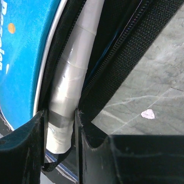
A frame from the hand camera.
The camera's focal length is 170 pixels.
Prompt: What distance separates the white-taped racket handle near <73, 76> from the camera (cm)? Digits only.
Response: 12.1

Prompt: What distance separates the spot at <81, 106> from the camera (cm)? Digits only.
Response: 16.6

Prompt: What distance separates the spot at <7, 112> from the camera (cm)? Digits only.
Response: 18.3

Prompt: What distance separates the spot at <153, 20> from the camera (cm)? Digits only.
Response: 11.2

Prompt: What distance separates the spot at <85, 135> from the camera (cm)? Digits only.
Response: 8.2

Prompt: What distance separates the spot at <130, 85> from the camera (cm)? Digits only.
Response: 14.0

